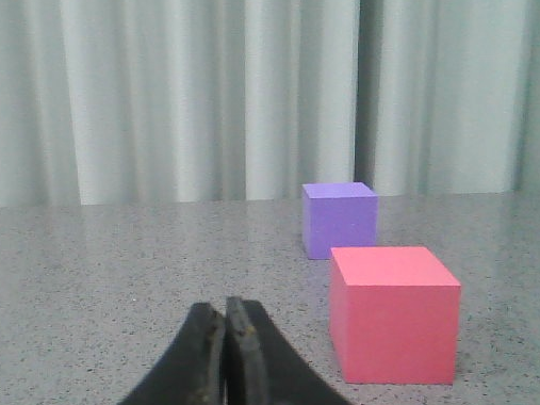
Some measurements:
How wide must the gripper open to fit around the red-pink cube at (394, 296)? 7.5 cm
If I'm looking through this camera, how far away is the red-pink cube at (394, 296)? 28.2 cm
